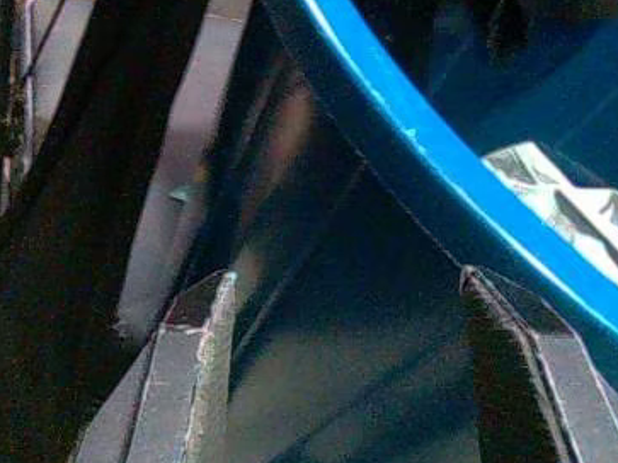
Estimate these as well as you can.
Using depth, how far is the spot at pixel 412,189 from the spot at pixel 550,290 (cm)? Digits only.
3.3

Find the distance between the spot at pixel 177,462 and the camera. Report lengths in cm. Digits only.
6.9

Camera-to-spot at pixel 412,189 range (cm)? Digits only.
14.4

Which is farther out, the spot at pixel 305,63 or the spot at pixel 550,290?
spot at pixel 305,63

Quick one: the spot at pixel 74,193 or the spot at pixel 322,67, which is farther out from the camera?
spot at pixel 74,193

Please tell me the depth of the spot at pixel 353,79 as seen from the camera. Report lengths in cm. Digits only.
14.7

